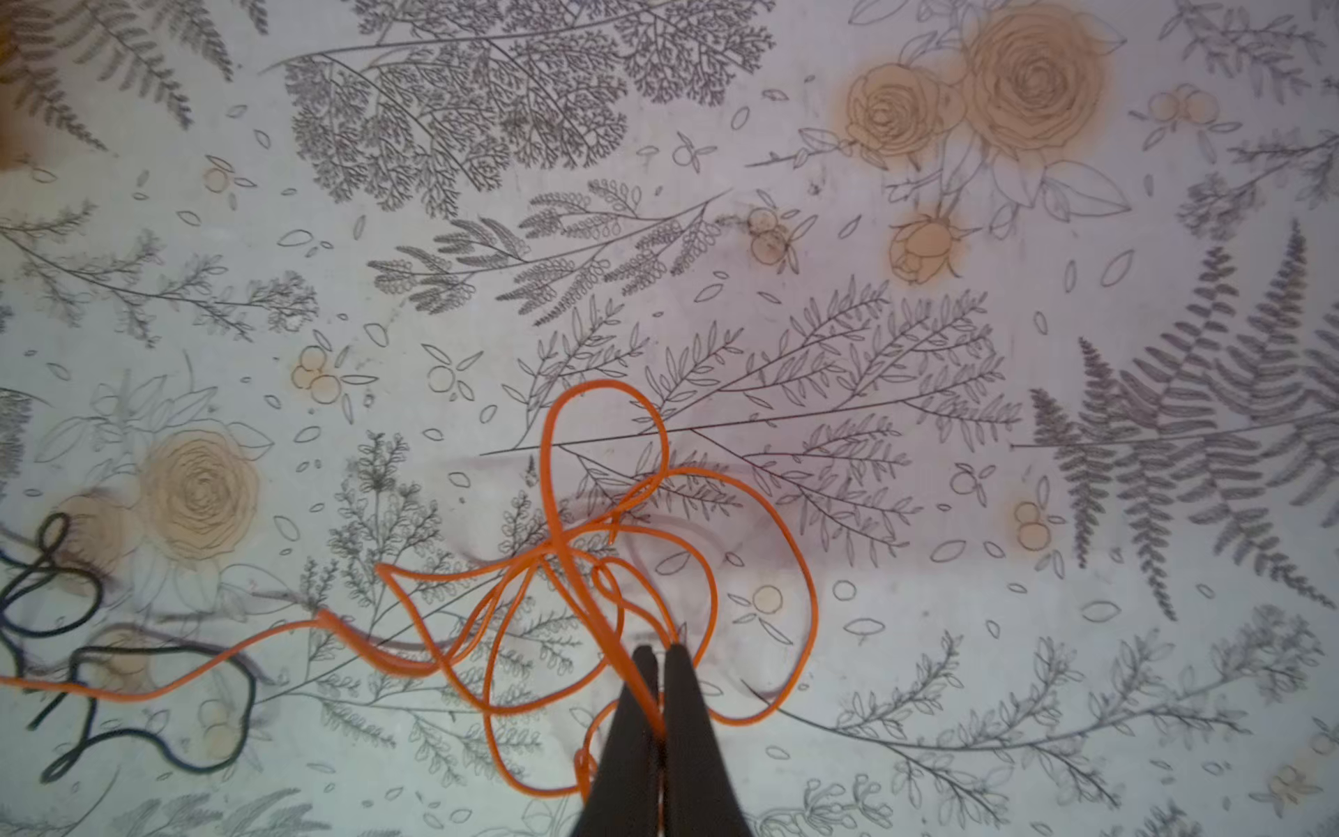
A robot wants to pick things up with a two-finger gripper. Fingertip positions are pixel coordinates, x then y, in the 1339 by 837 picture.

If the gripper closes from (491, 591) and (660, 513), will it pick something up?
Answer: Yes

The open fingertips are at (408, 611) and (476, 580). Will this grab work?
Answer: No

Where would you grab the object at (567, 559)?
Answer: [[524, 443], [605, 586]]

